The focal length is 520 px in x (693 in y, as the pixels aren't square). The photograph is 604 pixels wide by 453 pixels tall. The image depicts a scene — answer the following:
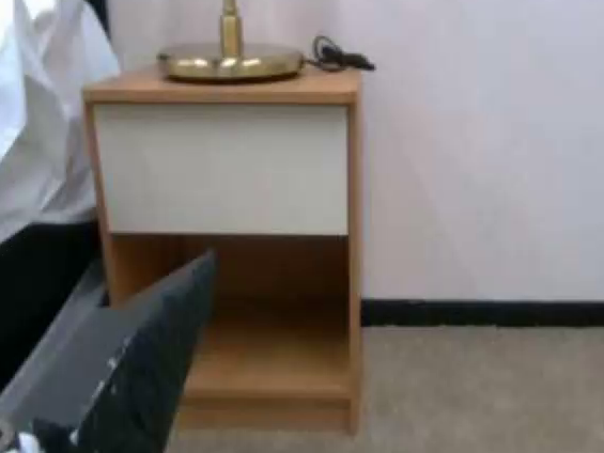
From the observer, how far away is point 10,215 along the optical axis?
0.630 metres

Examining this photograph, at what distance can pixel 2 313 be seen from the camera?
0.697m

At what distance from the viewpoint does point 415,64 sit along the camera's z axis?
1048 millimetres

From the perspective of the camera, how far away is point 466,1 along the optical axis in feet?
3.313

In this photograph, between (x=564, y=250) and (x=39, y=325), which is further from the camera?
(x=564, y=250)

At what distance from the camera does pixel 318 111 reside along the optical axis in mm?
758

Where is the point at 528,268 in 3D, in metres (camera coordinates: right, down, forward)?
(0.501, 0.068, 1.096)

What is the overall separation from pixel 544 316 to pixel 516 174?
0.255 metres

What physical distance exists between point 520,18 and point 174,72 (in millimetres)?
652

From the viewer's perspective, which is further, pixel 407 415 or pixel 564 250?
pixel 564 250

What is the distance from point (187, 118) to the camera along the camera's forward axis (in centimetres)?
78.3

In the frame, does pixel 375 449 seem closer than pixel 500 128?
Yes

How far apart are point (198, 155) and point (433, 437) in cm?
51.2

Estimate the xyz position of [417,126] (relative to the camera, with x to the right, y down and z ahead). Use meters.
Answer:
(0.241, -0.154, 1.072)

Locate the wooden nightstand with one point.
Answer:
[230,241]

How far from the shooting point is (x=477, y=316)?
1127 mm

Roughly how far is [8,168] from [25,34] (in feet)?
0.343

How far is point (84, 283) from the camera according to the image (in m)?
0.875
